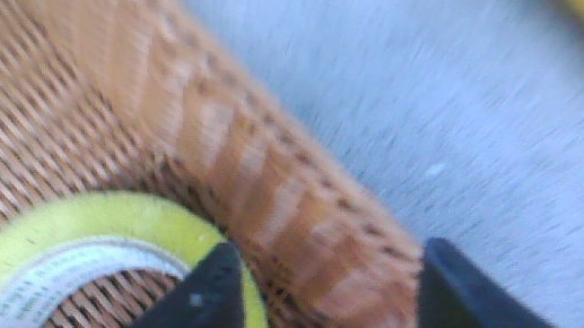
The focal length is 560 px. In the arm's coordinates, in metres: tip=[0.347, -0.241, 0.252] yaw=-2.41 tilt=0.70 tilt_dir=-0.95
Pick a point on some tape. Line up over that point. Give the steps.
Tape: pixel (104, 222)
Going straight down, the gripper lands at: (287, 325)
Gap right in the picture: about -0.066 m
Gap up in the picture: about 0.028 m
Picture right, in the arm's axes = (cos(yaw), sin(yaw)) = (cos(-2.41), sin(-2.41)) = (-0.744, -0.668)
Picture up, in the arm's axes = (-sin(yaw), cos(yaw)) = (0.668, -0.744)
Move = gap right * picture right + gap up * picture up = -0.066 * (-0.744, -0.668) + 0.028 * (0.668, -0.744) = (0.068, 0.023) m
Target = tip + move = (0.347, -0.241) + (0.068, 0.023) = (0.415, -0.218) m
Length of the move = sqrt(0.068^2 + 0.023^2) = 0.072 m
Lined up to begin with (within 0.02 m)? 0.072 >= 0.02, so no
